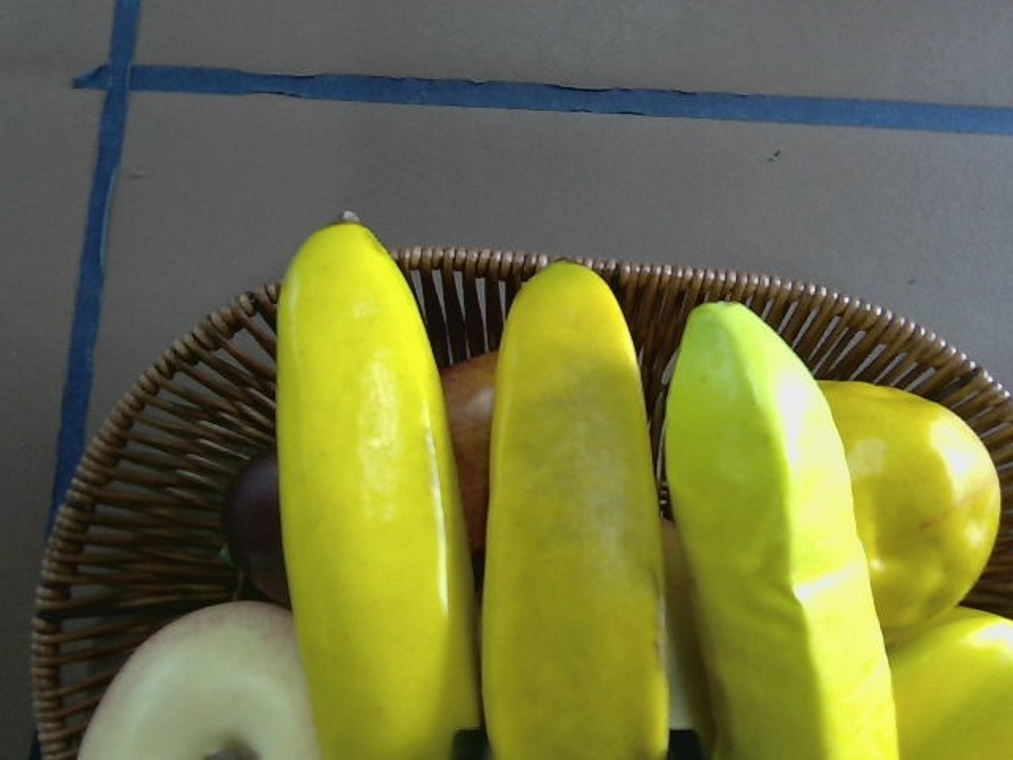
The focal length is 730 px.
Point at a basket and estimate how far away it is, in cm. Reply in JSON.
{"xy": [132, 561], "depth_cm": 22.9}
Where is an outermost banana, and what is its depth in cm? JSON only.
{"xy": [374, 539], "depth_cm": 15.1}
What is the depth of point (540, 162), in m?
0.265
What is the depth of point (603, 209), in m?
0.263
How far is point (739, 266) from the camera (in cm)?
25.9
